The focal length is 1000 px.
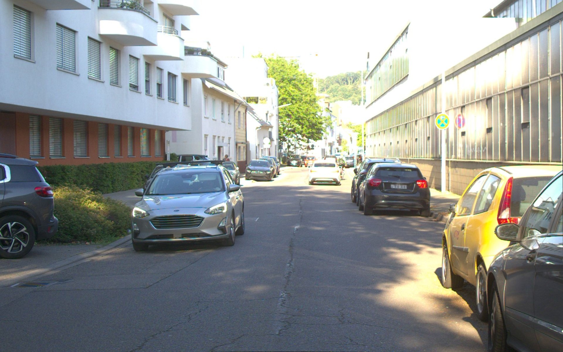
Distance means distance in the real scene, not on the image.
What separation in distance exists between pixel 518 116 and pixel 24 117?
16455 millimetres

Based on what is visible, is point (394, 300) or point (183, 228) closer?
point (394, 300)

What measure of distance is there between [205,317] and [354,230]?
467 inches

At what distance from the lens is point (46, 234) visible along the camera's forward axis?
1642 centimetres

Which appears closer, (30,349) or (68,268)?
(30,349)

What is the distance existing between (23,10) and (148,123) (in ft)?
57.3

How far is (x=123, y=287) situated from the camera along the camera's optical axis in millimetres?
12786

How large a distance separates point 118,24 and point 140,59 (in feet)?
21.7

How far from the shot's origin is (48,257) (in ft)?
55.8

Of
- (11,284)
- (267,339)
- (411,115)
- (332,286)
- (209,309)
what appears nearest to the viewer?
(267,339)

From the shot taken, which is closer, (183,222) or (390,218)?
(183,222)

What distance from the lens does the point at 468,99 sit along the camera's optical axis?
120 feet

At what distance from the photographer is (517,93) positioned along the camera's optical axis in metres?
27.7

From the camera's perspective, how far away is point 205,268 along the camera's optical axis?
581 inches

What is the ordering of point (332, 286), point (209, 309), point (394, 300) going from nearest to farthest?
point (209, 309), point (394, 300), point (332, 286)

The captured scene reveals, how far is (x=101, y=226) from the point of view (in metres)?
19.7

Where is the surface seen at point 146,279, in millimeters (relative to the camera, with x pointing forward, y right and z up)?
(13640, -1807, -1442)

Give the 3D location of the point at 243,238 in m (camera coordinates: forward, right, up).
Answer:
(18.05, -0.66, -1.18)

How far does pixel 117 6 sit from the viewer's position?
141ft

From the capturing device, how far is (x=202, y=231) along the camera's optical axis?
685 inches

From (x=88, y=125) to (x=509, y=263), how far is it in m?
35.8

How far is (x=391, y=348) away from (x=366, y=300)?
9.15ft

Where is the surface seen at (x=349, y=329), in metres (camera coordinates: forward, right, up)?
(9.17, 0.64, -1.42)
